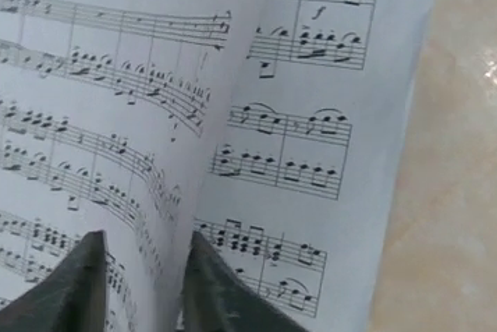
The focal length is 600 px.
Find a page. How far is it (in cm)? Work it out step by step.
Location: (297, 195)
Endpoints: (248, 55), (410, 88)
Size in pixels = sqrt((410 - 248)**2 + (88 - 55)**2) = 165 px
Physical size ~ 5.3 cm
Depth = focal length * physical size / size in pixels = 600 * 5.3 / 165 = 19.3 cm
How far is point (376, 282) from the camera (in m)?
0.195
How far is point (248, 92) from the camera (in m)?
0.207
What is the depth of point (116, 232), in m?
0.229
